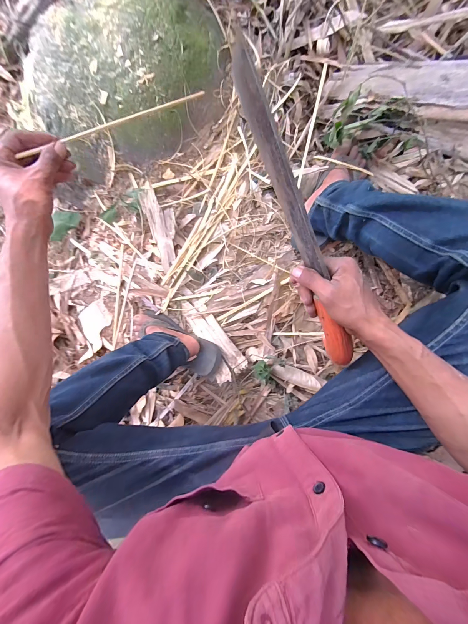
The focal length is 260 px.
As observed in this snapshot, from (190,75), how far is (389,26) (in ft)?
1.427

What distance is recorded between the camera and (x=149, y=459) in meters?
0.339

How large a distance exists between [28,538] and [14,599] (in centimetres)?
3.1

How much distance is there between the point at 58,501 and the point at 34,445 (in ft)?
0.224

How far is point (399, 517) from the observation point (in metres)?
0.185

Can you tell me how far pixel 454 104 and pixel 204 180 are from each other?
20.62 inches

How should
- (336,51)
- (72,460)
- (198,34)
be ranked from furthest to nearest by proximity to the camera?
1. (336,51)
2. (198,34)
3. (72,460)

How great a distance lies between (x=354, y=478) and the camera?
220mm

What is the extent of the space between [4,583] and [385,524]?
0.247 metres

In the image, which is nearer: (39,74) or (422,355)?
(422,355)

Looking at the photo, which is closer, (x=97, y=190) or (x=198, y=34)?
(x=198, y=34)

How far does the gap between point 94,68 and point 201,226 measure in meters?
0.377

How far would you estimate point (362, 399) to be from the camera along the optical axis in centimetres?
36.2

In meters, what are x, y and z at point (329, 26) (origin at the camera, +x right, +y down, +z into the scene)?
(0.212, -0.633, 0.586)

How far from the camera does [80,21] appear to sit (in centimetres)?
54.7

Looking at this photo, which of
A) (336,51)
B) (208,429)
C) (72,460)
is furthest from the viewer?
(336,51)

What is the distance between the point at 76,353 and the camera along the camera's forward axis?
0.831 m

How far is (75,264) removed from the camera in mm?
751

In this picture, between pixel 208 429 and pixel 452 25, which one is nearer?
pixel 208 429

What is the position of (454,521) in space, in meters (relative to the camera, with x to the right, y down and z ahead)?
(0.137, 0.131, 0.164)

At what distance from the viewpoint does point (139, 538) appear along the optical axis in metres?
0.181

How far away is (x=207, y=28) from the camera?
1.888ft

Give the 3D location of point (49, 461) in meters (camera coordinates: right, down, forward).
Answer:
(-0.165, 0.133, 0.235)
